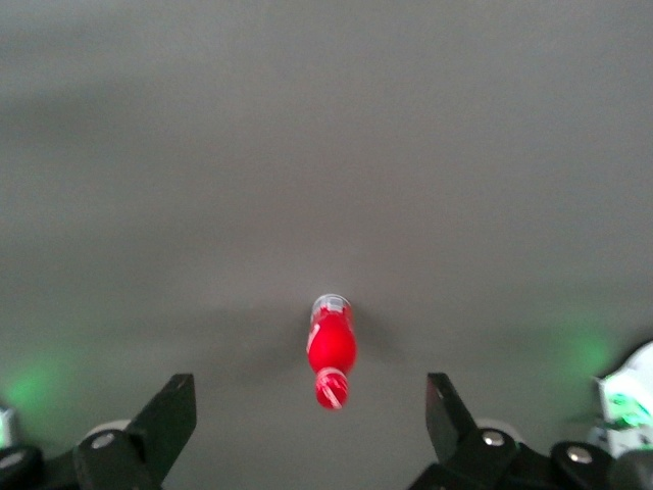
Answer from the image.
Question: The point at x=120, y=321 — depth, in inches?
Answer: 21.3 inches

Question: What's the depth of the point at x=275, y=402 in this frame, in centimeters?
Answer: 56.6 centimeters

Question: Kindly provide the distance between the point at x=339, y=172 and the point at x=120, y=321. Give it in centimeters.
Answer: 36.4 centimeters

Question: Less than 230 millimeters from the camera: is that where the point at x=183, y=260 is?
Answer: no

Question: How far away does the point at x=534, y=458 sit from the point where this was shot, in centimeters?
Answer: 9.6 centimeters

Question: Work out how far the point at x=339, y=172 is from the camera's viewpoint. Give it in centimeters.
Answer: 47.9 centimeters

